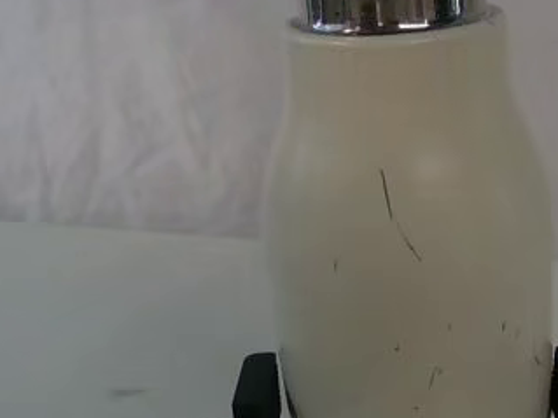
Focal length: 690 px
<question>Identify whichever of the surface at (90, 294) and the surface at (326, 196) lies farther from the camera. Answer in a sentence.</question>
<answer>In this photo, of the surface at (90, 294) and the surface at (326, 196), the more distant one is the surface at (90, 294).</answer>
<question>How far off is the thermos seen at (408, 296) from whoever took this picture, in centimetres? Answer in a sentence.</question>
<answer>The distance from the camera to the thermos seen at (408, 296) is 13.2 cm.</answer>
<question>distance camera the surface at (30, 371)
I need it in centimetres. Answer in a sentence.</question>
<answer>Along the camera's viewing axis, the surface at (30, 371) is 39.6 cm out.</answer>
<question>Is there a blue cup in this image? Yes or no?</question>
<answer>No.</answer>
